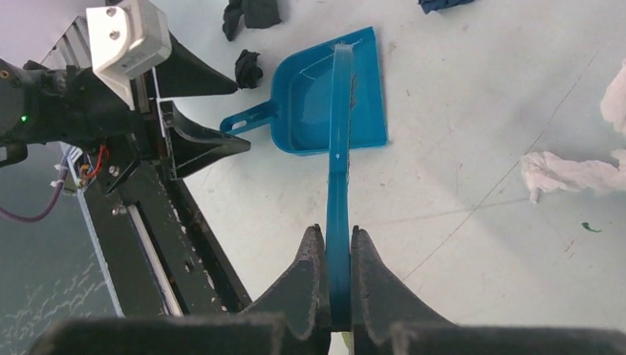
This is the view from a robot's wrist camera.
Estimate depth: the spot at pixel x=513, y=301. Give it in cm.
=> 28.0 cm.
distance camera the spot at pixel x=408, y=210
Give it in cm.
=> 34.2 cm.
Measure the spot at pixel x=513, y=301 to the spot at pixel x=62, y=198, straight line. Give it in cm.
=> 61.2 cm.
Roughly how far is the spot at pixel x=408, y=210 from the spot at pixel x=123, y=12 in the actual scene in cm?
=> 25.0 cm.
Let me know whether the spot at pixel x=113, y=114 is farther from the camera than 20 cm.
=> Yes.
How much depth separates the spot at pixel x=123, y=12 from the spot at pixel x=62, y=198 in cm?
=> 34.9 cm.
